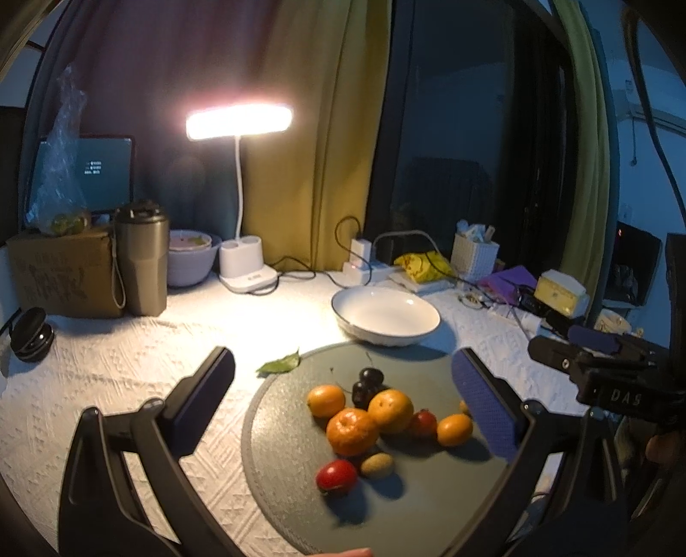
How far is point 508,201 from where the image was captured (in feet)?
3.146

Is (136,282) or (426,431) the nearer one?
(426,431)

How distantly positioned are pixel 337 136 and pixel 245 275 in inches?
13.15

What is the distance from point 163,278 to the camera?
12.95 inches

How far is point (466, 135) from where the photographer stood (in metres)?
0.711

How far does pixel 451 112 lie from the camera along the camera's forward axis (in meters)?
0.644

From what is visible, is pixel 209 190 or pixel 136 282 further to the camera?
pixel 209 190

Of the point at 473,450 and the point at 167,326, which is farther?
the point at 167,326

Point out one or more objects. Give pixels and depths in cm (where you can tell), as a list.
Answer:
- round grey mat [411,510]
- leaf [281,364]: 29.7 cm
- steel tumbler [140,261]: 28.3 cm
- empty white bowl [386,315]: 44.3 cm
- cardboard box [59,274]
- small green-brown fruit [376,465]: 16.6 cm

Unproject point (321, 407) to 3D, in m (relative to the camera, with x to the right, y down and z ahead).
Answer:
(-0.018, 0.120, 0.221)

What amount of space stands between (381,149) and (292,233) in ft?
1.000

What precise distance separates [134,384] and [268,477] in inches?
7.07

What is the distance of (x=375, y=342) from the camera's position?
345mm

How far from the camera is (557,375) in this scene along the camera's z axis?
0.299 metres

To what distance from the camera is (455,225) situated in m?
0.841

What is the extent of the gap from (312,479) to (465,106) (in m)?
0.983

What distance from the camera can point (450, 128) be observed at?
2.195 feet

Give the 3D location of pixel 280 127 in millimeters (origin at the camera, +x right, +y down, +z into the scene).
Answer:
(-92, -229, 347)
